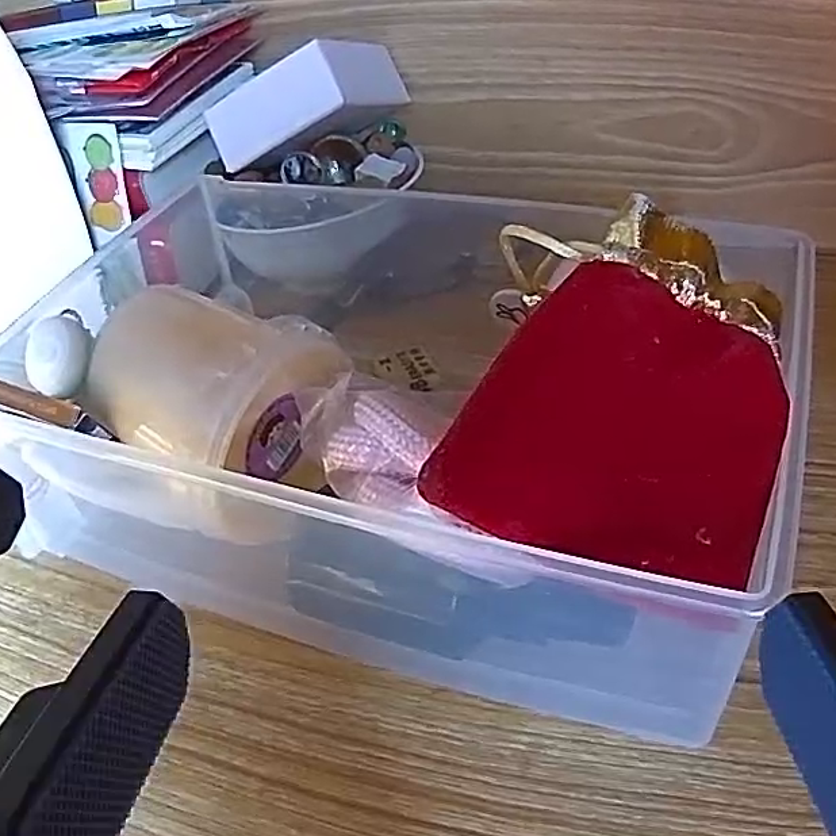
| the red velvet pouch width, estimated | 73mm |
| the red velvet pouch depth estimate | 184mm |
